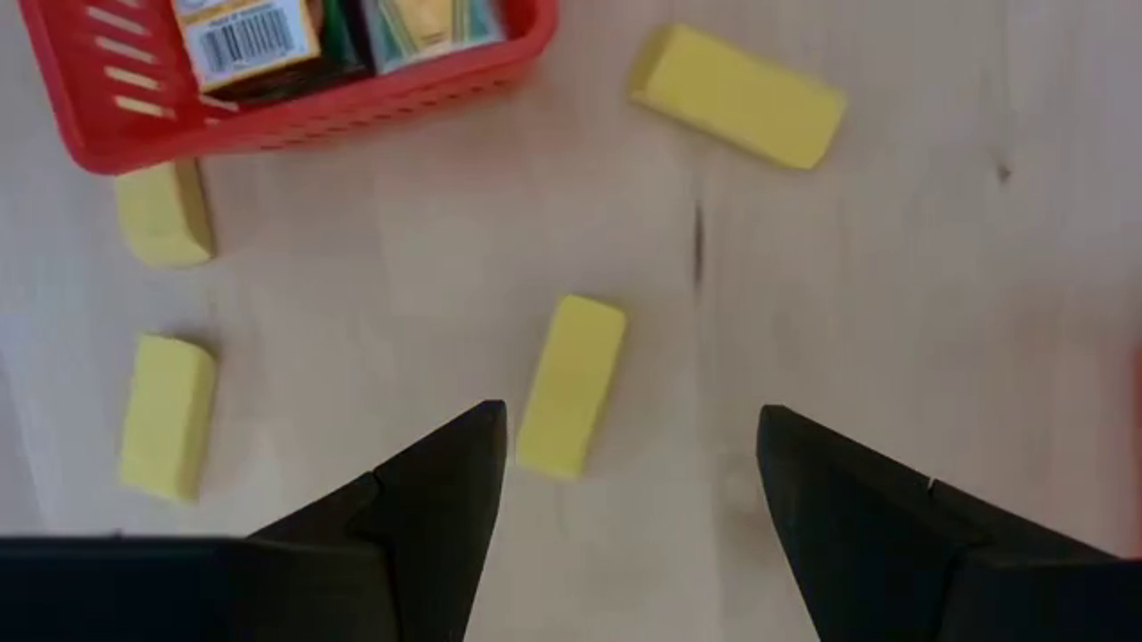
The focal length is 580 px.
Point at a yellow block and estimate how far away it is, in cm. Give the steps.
Position in the image: (571, 386)
Endpoints: (546, 475), (596, 300)
Size in the image = sqrt((596 - 546)^2 + (475 - 300)^2) = 182 px
True size: about 5.7 cm
Depth = focal length * true size / size in the image = 580 * 5.7 / 182 = 18.2 cm
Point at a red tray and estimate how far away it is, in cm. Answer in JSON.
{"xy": [304, 81], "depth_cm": 16.7}
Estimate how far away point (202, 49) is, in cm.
15.8
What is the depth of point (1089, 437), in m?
0.173
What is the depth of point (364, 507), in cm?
6.5
